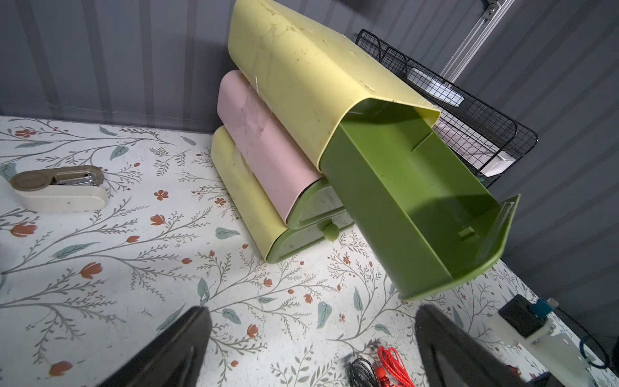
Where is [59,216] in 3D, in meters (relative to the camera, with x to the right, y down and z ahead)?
(-0.262, 0.024, 0.227)

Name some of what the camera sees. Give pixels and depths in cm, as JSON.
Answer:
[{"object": "stapler", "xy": [60, 187], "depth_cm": 22.3}]

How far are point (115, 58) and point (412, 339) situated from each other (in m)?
0.564

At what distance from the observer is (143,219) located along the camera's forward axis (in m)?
0.261

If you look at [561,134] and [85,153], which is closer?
[85,153]

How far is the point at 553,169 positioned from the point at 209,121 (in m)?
0.807

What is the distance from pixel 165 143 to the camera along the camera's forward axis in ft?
1.177

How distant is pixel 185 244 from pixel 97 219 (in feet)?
0.306

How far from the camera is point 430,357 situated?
8.2cm

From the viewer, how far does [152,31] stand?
0.314 metres

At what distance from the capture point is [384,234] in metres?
0.145

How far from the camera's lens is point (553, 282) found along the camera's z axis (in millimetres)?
537

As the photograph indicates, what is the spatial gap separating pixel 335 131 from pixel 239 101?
0.148m

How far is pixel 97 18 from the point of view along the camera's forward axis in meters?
0.281

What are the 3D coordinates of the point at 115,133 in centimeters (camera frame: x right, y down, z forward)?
(-29.4, -8.4, 32.8)

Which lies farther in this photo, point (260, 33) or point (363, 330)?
point (363, 330)

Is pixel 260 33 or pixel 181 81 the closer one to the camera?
pixel 260 33

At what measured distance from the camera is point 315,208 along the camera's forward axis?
23.1 cm
